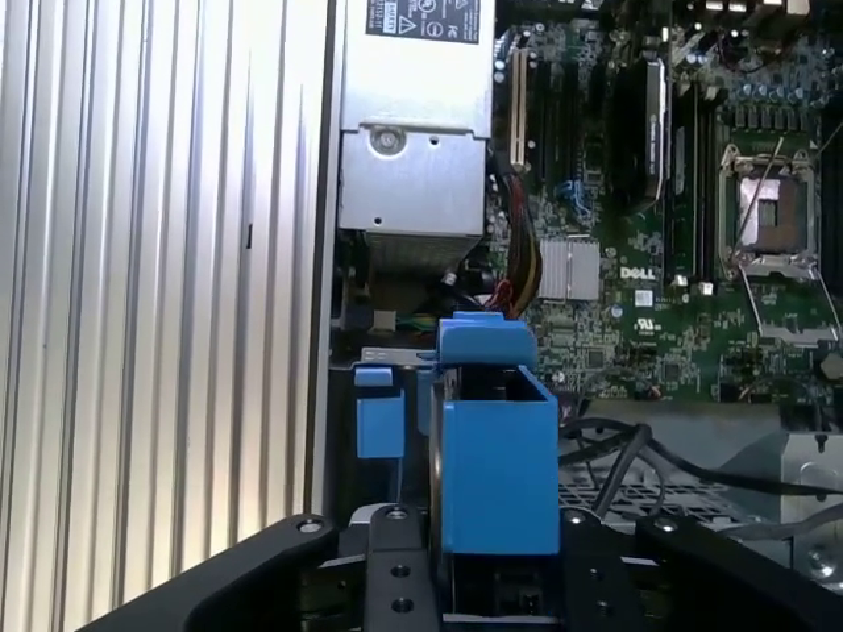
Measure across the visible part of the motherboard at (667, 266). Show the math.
Actual span ≈ 25.0 cm
Edge pixels: (666, 28), (669, 398)
Span in the image = √((669 − 666)² + (398 − 28)²) = 370 px
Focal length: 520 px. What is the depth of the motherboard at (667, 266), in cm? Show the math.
Depth = focal length × actual span / span in the image = 520 × 25.0 / 370 = 35.1 cm
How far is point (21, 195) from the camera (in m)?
0.361
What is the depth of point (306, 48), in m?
0.389
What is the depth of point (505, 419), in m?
0.101
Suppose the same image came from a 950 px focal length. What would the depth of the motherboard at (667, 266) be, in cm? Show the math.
Depth = focal length × actual span / span in the image = 950 × 25.0 / 370 = 64.2 cm
